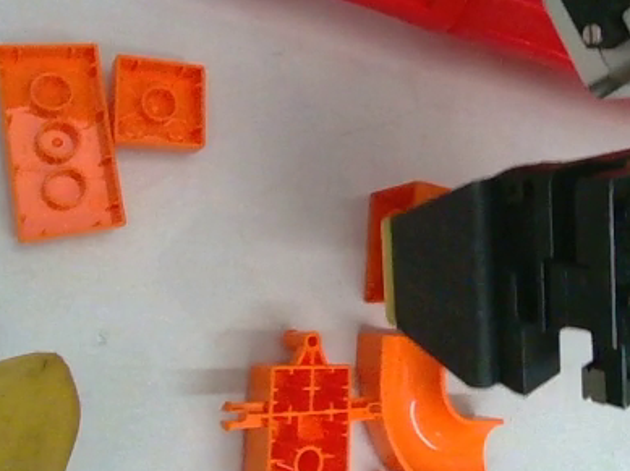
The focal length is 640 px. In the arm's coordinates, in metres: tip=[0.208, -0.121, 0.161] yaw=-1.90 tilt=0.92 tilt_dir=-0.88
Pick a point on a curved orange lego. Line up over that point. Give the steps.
Curved orange lego: pixel (421, 439)
Going straight down, the gripper lands at: (139, 363)
Error right in the picture ~ 0.109 m
Error up in the picture ~ -0.031 m
Picture right, in the arm's axes = (cos(yaw), sin(yaw)) = (cos(-1.90), sin(-1.90)) = (-0.323, -0.946)
Picture up, in the arm's axes = (-sin(yaw), cos(yaw)) = (0.946, -0.323)
Move = error right * picture right + error up * picture up = 0.109 * (-0.323, -0.946) + (-0.031) * (0.946, -0.323) = (-0.065, -0.093) m
New position = tip + move = (0.208, -0.121) + (-0.065, -0.093) = (0.143, -0.214) m
Length of the move = sqrt((-0.065)**2 + (-0.093)**2) = 0.113 m
Lined up before the move (within 0.02 m)? 0.113 >= 0.02, so no
